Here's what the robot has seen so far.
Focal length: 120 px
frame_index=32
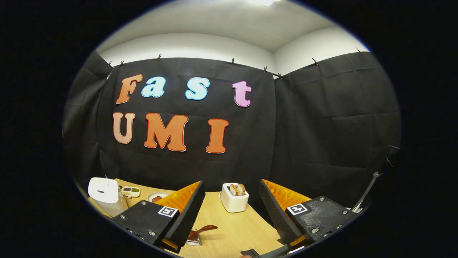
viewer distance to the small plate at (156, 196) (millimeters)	563
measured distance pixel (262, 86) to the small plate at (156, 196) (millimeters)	1476
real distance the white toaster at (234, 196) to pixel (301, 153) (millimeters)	630
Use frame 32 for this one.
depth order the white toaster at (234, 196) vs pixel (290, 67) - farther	pixel (290, 67)
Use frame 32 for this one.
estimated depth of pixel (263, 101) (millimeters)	1074
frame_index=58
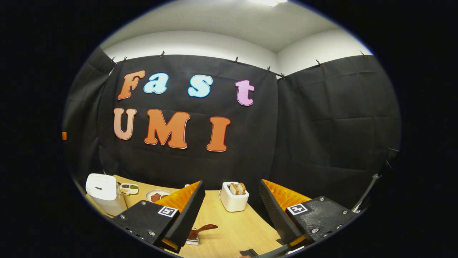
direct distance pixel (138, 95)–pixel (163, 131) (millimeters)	464
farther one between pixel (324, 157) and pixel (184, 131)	pixel (184, 131)
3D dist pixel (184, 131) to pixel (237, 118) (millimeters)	450
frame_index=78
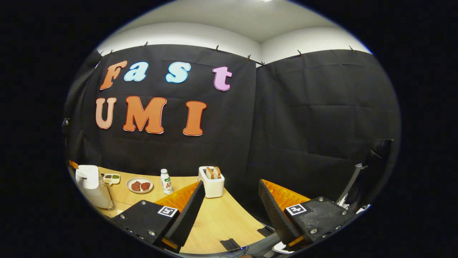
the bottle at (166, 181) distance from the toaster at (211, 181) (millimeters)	273
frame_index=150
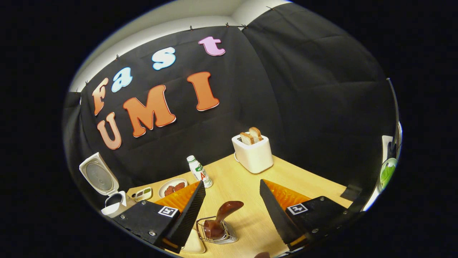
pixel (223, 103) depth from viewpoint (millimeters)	784
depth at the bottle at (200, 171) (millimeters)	462
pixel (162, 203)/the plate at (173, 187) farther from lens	plate at (173, 187)
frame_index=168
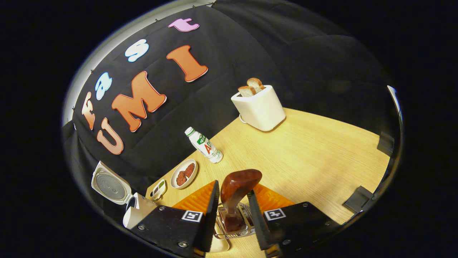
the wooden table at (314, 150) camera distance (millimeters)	242
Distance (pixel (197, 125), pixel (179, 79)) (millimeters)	353
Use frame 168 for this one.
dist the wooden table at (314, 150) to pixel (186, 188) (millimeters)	521
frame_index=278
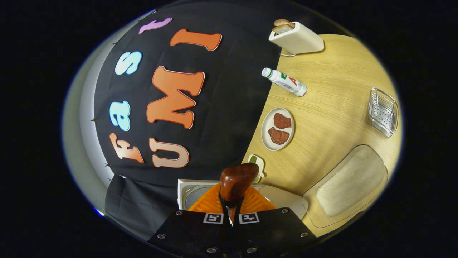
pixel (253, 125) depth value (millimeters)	792
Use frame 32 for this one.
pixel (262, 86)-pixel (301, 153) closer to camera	pixel (301, 153)
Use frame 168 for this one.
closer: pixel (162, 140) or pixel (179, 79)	pixel (179, 79)
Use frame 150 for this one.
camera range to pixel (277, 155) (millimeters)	969
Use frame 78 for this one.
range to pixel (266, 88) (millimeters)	1036
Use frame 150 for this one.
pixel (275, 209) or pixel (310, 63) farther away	pixel (310, 63)
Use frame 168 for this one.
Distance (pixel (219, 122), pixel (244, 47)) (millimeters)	643
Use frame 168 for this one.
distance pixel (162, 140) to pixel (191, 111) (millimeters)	309
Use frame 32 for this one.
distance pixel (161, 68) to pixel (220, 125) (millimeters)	857
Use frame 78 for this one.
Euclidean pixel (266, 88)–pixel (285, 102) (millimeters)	284
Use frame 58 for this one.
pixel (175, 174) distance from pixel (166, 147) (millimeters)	266
